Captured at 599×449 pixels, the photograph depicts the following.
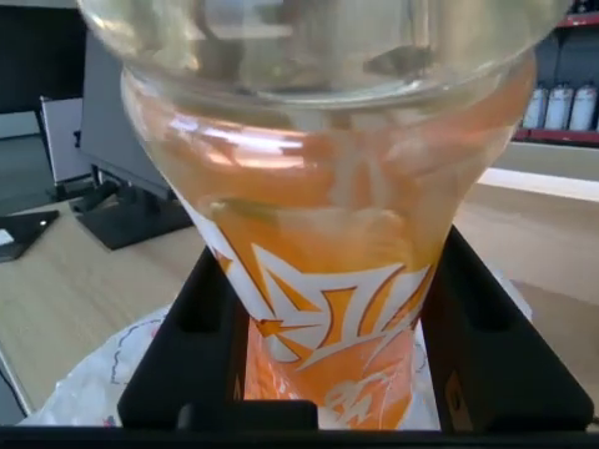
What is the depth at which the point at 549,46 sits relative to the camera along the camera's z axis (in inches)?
70.96

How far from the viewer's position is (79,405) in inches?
8.65

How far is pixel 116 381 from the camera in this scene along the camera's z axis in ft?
0.779

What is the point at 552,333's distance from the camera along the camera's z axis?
0.441 metres
